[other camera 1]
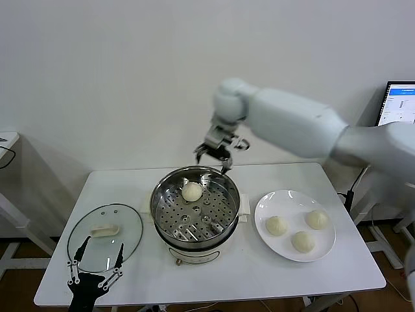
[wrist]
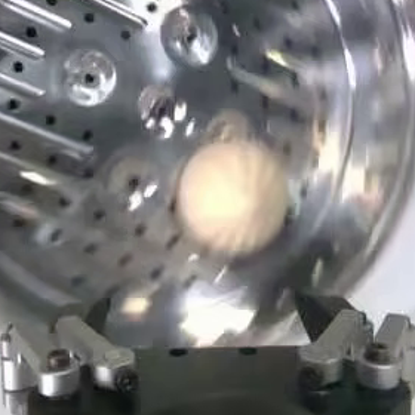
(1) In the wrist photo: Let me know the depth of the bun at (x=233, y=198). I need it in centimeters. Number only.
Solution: 28.9
